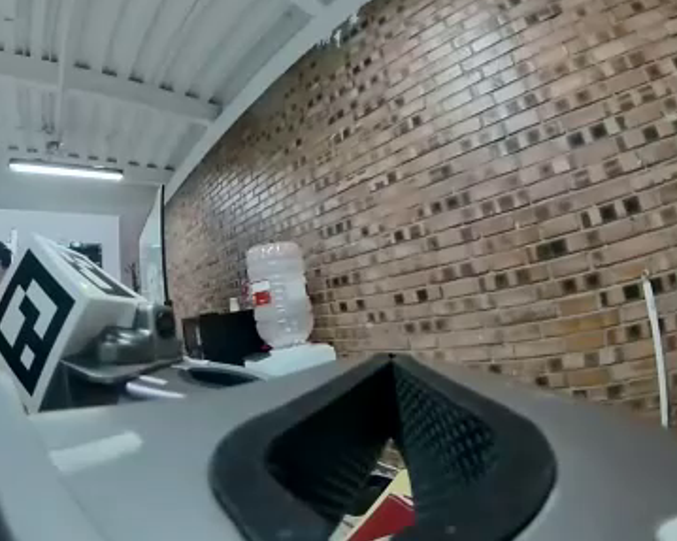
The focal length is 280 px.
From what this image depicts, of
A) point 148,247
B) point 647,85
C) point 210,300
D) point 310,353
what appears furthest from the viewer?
point 210,300

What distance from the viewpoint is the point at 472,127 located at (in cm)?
81.7

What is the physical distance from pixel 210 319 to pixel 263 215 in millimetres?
688

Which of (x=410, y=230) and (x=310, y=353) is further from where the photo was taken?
(x=310, y=353)

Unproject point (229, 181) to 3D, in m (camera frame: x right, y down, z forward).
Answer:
(-0.873, -0.663, 2.147)

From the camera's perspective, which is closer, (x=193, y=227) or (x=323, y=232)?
(x=323, y=232)

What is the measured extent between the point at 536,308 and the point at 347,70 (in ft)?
4.357

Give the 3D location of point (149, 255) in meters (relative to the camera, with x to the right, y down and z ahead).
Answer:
(-1.182, -0.057, 1.695)

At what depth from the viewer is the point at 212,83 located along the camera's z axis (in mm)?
2118

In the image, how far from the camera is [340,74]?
1231mm

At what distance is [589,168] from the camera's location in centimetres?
58.4

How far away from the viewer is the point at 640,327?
0.539 m

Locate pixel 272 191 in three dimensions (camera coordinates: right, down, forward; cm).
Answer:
(-41.0, -46.9, 169.7)

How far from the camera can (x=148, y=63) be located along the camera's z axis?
1741 mm

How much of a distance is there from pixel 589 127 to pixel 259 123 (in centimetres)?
188.4

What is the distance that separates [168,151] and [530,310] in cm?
392.6

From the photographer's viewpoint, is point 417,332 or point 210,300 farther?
point 210,300

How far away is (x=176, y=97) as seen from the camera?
7.053 ft

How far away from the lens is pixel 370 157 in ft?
3.763

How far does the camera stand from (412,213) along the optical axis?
1033 millimetres

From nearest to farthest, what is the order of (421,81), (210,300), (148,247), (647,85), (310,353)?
(647,85), (421,81), (310,353), (148,247), (210,300)

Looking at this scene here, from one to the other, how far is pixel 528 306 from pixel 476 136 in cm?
59.3

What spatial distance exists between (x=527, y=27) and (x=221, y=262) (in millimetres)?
2425
